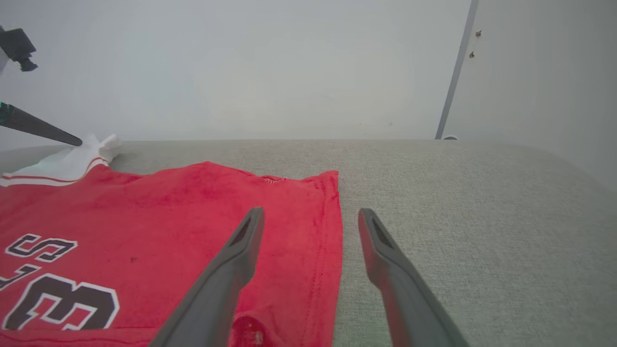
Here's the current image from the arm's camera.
Q: What depth does the camera see the garment near (144, 207) at?
A: I'd say 0.234 m.
Q: Along the viewing direction, how far away is the wall corner strip near (455, 72)?
A: About 0.471 m from the camera.
Q: Answer this for the image: the surface at (456, 213) closer to the camera than the surface at (337, 67)? Return a boolean.
A: True
Q: I'm trying to tell which is farther from the camera, the surface at (306, 222) or the surface at (516, 86).
A: The surface at (516, 86), by depth.
